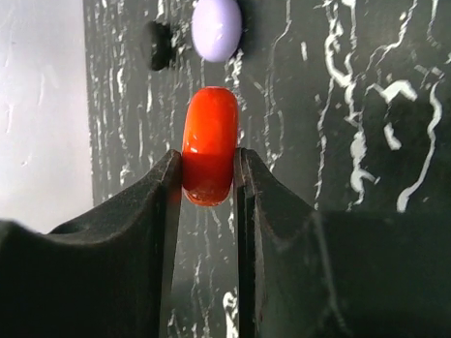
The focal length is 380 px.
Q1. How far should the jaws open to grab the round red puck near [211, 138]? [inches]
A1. 0.8 inches.

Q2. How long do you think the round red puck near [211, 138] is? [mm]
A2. 46 millimetres.

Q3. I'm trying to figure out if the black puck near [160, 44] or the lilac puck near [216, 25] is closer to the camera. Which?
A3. The lilac puck.

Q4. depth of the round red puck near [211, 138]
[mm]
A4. 137 millimetres.

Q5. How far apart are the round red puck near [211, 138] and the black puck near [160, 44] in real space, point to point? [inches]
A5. 9.6 inches.

